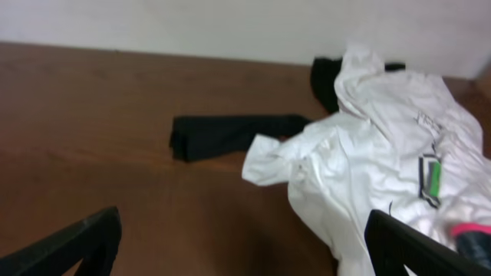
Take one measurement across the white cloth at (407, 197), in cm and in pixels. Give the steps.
True size ≈ 22.9 cm
Edge pixels: (330, 116), (454, 246)
Size in pixels = sqrt((454 - 330)^2 + (246 - 116)^2) = 180 px
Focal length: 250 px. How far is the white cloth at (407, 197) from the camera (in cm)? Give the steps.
Depth = focal length * true size / size in pixels = 250 * 22.9 / 180 = 31.8 cm
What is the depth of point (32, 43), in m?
0.617
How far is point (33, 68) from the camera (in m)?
0.534
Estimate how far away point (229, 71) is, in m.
0.574
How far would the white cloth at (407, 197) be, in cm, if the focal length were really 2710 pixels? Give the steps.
Depth = focal length * true size / size in pixels = 2710 * 22.9 / 180 = 344.8 cm
